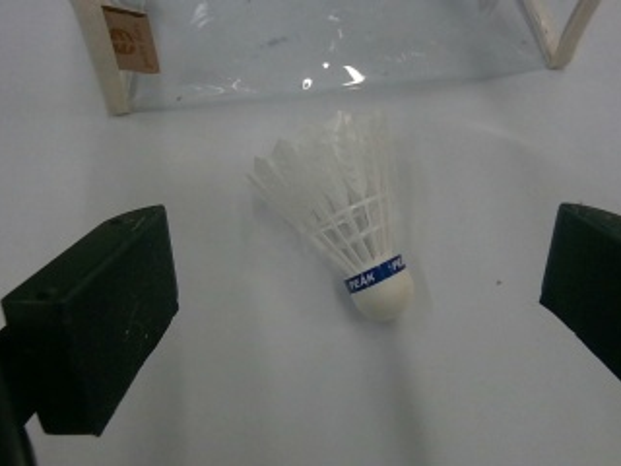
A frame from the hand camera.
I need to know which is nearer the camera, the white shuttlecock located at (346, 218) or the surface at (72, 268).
The surface at (72, 268).
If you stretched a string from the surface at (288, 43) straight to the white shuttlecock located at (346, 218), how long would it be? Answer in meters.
0.128 meters.
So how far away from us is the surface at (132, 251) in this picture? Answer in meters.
0.079 meters.
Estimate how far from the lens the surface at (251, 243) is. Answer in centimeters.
19.5 centimeters.
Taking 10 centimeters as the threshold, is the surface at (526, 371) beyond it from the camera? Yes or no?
Yes.
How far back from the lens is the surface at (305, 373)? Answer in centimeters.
17.5 centimeters.
